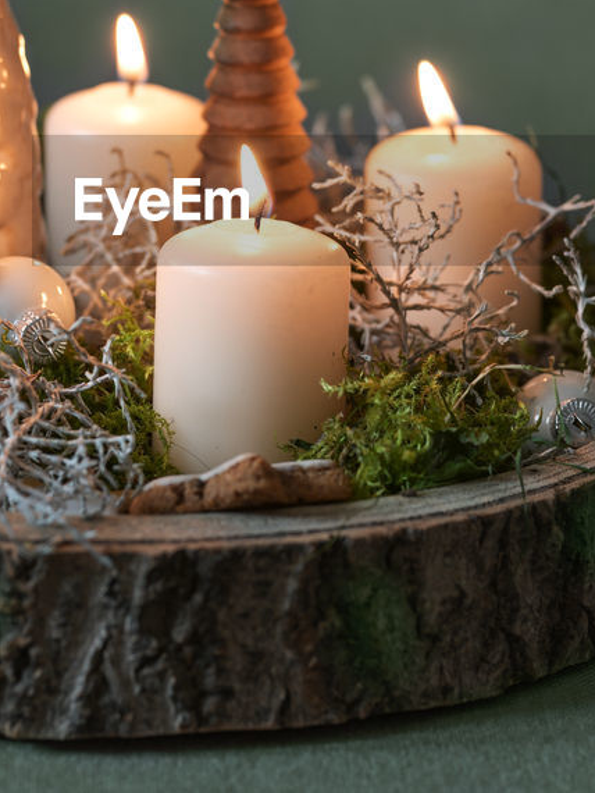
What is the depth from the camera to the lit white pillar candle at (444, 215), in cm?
77.6
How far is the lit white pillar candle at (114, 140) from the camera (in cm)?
83.5
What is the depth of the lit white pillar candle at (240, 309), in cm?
67.1
